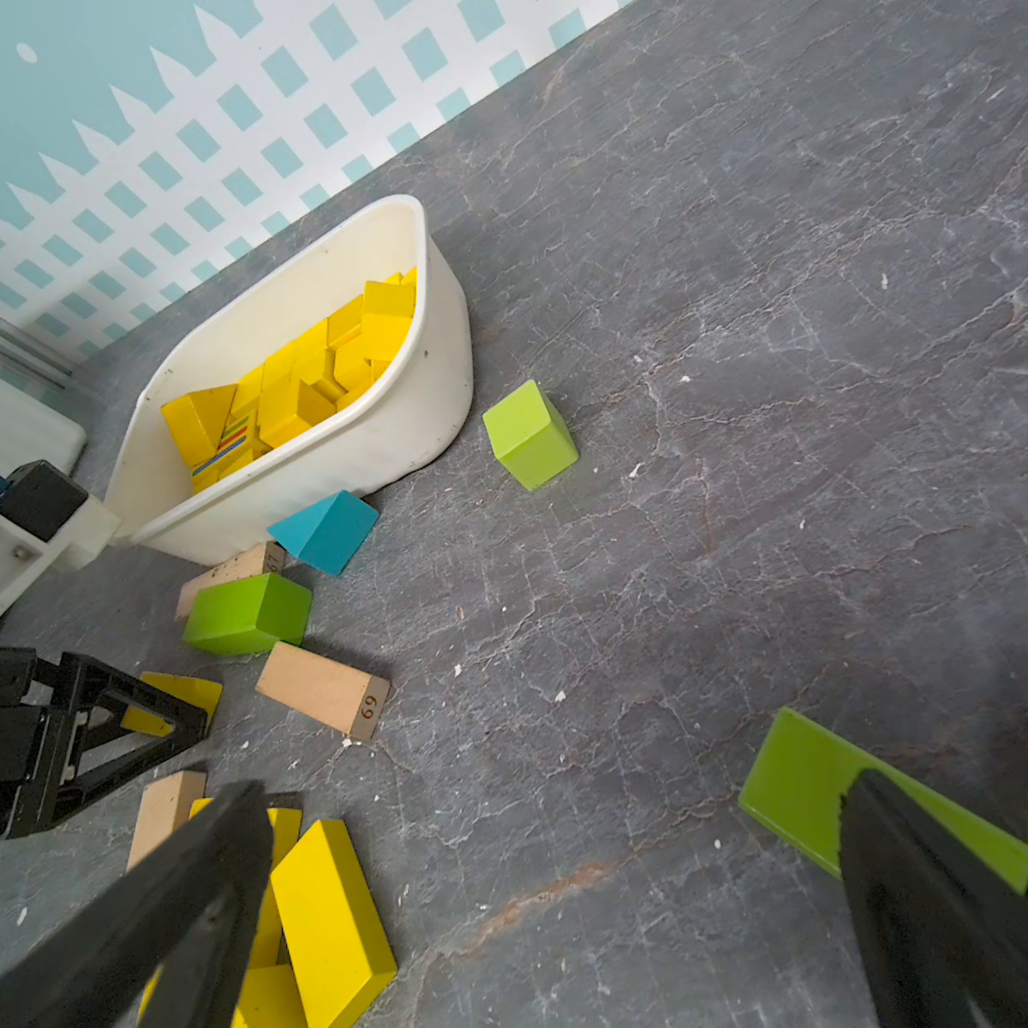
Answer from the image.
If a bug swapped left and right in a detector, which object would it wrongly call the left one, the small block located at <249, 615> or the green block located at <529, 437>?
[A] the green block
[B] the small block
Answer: A
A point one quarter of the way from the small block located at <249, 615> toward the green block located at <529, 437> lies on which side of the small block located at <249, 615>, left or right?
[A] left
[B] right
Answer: B
